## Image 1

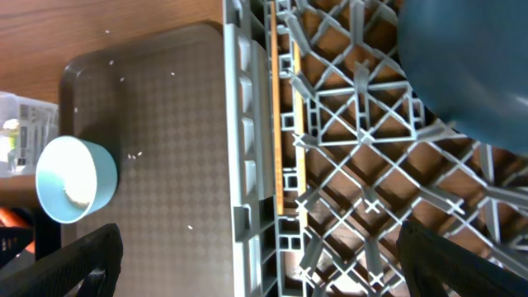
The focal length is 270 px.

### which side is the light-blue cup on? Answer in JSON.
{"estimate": "left"}

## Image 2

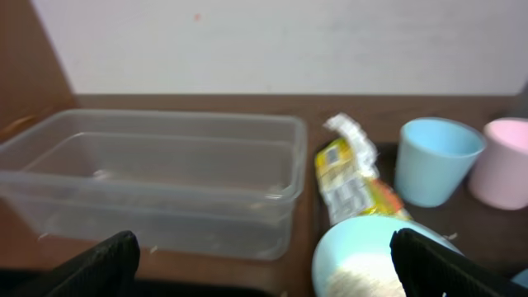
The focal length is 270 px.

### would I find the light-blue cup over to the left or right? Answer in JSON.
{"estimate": "right"}

